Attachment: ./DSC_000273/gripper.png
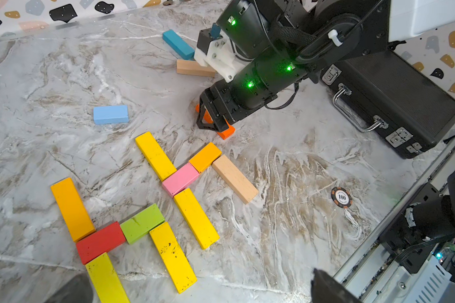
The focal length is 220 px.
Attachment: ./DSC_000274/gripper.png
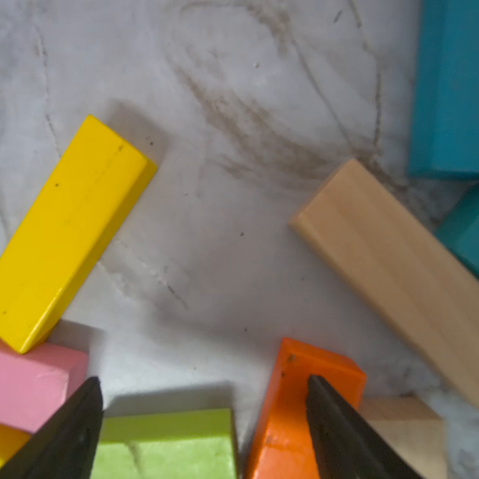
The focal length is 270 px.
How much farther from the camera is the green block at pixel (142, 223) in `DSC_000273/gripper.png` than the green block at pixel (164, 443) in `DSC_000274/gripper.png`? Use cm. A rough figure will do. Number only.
23
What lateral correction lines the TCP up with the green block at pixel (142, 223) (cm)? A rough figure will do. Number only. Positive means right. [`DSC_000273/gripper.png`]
-9
